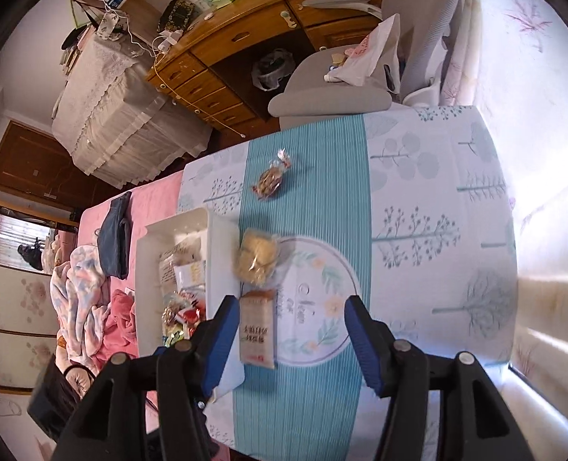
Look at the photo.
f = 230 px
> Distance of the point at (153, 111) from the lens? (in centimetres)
That's 109.3cm.
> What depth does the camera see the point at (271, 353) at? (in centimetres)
Approximately 33.1cm.
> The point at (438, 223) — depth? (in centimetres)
Looks like 26.5cm.
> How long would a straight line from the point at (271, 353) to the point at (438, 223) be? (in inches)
roughly 12.4in
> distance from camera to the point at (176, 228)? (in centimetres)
It's 45.1cm away.
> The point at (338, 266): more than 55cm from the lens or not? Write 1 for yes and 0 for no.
0
